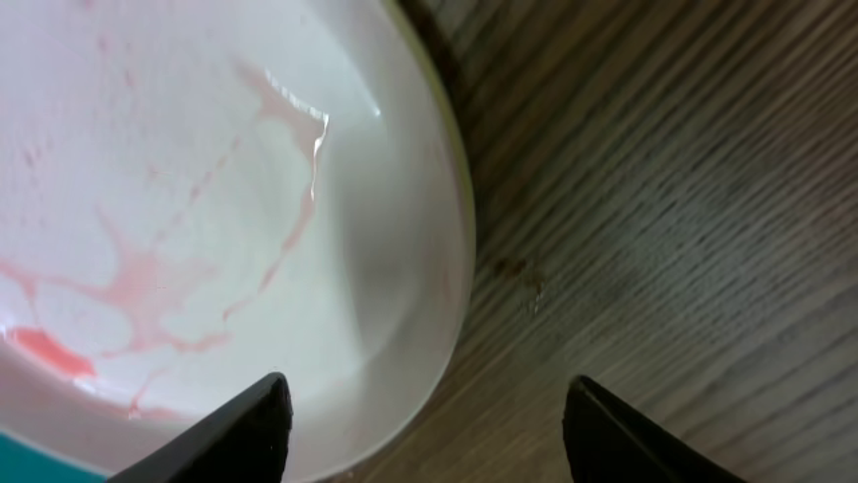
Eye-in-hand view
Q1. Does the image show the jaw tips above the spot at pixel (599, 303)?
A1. no

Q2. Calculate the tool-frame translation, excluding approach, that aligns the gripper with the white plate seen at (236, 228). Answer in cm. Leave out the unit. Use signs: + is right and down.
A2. -5.6, -2.1

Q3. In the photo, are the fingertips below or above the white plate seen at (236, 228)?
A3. below

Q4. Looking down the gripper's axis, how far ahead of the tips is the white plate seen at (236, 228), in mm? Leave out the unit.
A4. 46

